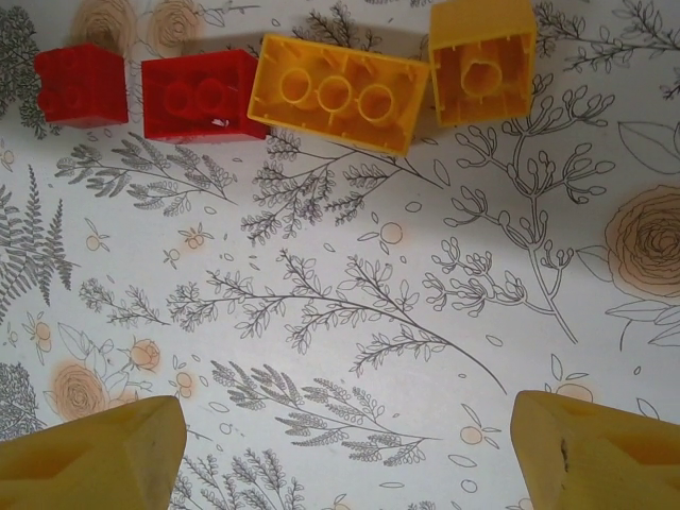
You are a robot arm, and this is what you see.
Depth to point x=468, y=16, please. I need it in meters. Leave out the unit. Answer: 0.134
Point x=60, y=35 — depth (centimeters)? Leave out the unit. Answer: 21.0
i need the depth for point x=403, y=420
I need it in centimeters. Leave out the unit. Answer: 17.8
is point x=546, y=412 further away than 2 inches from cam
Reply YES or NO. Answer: YES
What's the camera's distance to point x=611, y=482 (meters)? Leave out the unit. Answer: 0.061
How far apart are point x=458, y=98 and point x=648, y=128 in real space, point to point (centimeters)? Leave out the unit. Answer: 6.5
